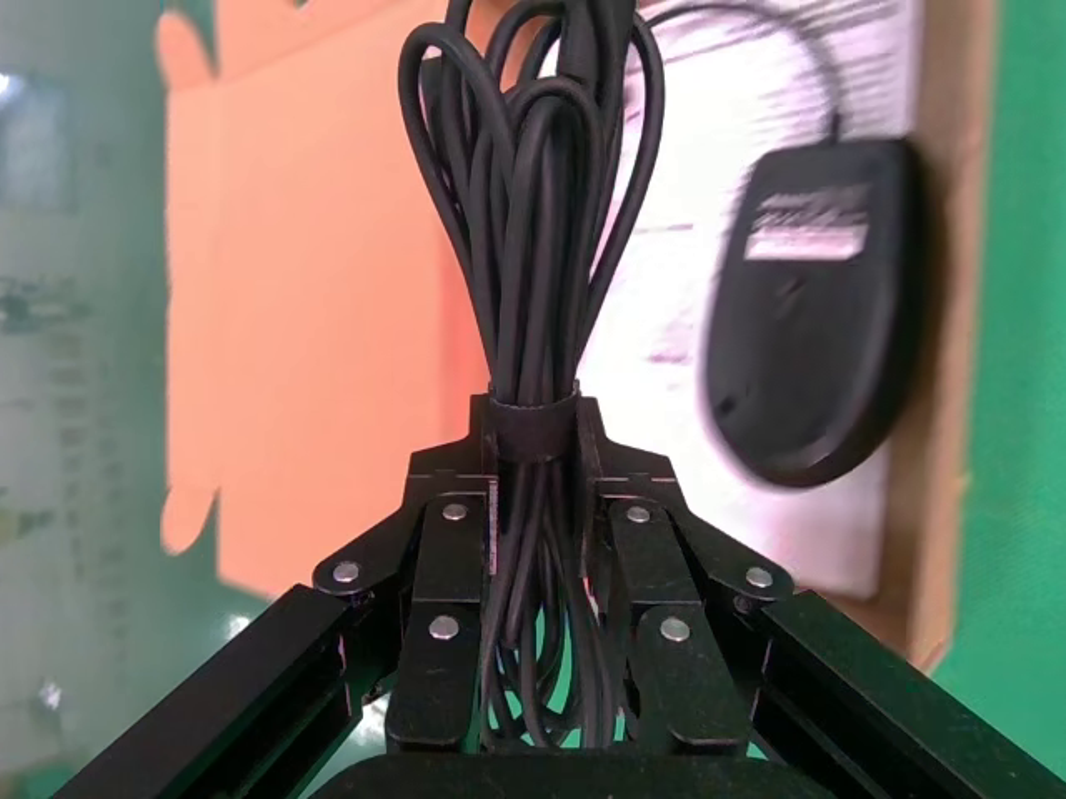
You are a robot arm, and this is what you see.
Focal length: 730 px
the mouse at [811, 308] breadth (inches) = 2.4
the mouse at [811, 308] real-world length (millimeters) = 103
